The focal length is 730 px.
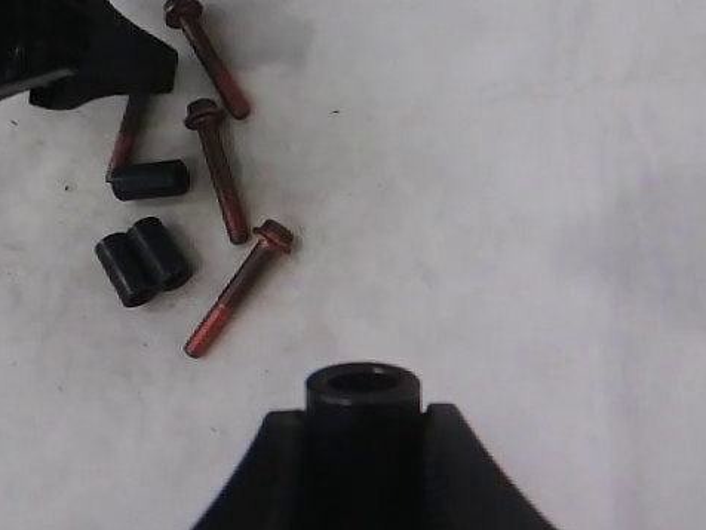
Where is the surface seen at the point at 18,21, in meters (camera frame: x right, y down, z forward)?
(-0.120, -0.088, 0.262)

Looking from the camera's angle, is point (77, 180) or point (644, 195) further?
point (77, 180)

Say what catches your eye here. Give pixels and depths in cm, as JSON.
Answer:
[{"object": "black cylindrical sleeve", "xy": [362, 512], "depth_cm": 10.5}]

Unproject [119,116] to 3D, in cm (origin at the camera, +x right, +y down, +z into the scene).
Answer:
(-12.4, -7.9, 38.6)

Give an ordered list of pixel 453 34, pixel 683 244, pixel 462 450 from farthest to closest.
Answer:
pixel 453 34, pixel 683 244, pixel 462 450

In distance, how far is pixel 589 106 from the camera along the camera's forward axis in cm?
31.8

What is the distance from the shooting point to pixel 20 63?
0.878 feet

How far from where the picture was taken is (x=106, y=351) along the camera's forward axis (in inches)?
14.24

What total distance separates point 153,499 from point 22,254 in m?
0.146

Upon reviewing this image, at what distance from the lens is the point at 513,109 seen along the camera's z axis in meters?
0.328

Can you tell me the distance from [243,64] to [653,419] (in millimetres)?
252

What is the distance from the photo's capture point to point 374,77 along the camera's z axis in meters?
0.350

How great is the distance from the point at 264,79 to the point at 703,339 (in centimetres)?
23.4

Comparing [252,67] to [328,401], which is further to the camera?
[252,67]

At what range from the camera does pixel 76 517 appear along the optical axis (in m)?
0.349

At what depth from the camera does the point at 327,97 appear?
0.355m

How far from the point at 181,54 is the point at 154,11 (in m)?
0.032

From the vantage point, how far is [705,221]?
0.971 ft
